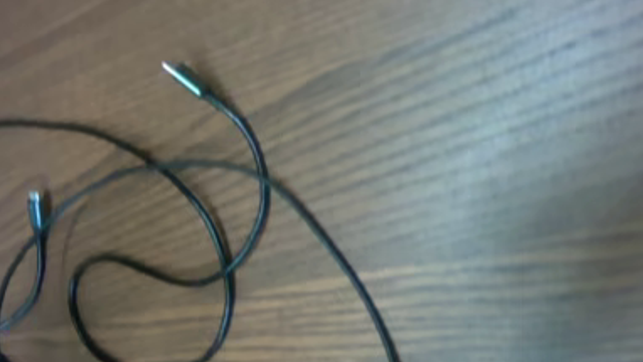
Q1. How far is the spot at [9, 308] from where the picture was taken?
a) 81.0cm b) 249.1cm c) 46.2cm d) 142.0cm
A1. c

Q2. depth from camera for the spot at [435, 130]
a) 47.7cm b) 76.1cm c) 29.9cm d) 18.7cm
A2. c

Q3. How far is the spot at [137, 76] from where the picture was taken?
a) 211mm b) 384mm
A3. b

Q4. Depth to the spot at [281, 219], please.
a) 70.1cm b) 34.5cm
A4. b

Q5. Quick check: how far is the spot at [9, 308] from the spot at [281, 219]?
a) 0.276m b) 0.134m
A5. a

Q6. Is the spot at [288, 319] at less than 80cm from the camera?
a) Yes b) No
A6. a

